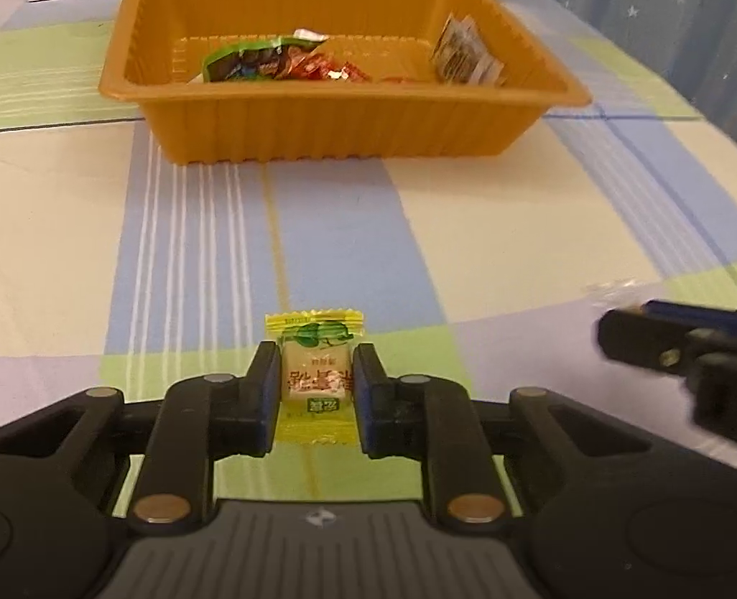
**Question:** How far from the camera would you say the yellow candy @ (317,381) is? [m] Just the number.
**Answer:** 0.149

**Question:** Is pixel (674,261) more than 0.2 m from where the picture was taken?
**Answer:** yes

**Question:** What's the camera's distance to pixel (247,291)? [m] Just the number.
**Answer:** 0.234

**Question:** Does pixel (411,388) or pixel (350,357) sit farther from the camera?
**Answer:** pixel (350,357)

